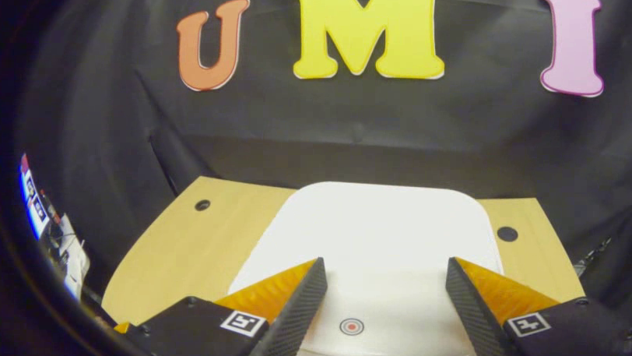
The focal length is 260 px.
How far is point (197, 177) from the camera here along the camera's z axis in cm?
94.3

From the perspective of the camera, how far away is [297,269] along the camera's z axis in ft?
0.498

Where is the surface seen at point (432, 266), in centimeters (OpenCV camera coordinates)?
(8.4, 8.1, 16.5)

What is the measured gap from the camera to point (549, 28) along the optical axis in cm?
22.7

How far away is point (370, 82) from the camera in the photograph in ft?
1.644

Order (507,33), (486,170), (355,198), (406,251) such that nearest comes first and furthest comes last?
(406,251)
(355,198)
(507,33)
(486,170)

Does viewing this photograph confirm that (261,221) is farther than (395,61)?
Yes

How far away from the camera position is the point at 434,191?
0.234m

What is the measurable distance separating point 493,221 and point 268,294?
23.41 inches

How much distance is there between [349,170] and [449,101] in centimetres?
32.1

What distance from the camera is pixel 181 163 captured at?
36.52 inches

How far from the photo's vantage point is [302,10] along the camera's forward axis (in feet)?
1.494

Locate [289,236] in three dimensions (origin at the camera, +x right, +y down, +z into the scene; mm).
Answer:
(-27, 60, 224)

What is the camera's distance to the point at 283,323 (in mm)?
91

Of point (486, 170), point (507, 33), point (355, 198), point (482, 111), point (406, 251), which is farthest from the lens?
point (486, 170)

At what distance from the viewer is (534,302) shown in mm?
64

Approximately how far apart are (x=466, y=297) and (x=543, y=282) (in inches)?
18.07

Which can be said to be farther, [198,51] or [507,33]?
[198,51]

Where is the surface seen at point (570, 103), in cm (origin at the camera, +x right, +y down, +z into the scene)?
(52.3, -17.4, 29.0)

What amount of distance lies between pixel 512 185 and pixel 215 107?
0.888 meters

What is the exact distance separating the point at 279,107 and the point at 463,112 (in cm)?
45.2

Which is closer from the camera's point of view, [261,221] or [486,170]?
[486,170]

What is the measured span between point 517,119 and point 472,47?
208 mm
